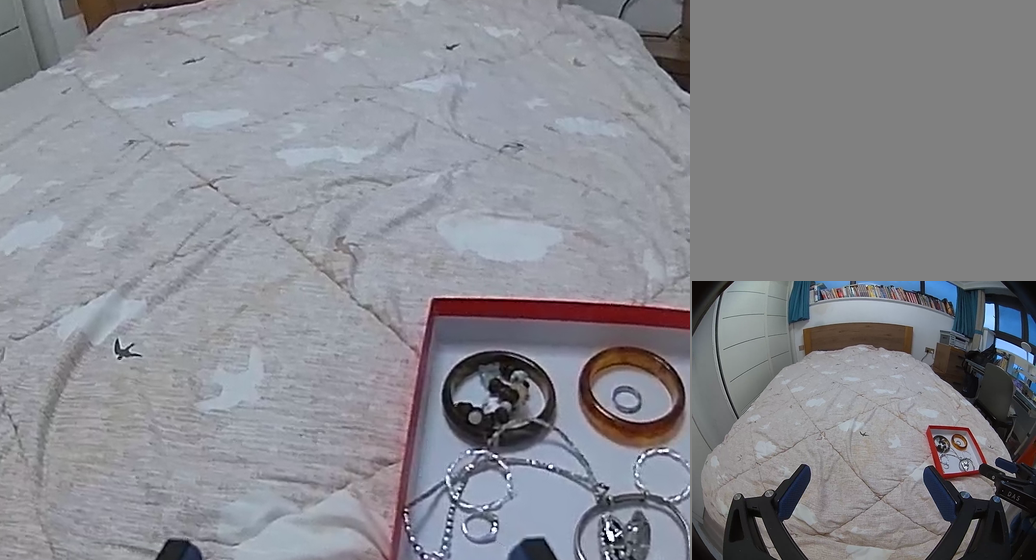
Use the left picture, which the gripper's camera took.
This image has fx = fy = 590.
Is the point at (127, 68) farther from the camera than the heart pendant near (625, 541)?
yes
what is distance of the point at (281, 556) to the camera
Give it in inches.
11.5
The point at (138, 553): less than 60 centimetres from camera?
yes
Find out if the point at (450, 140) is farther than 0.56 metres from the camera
yes
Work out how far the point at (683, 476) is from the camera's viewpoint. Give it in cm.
30.2
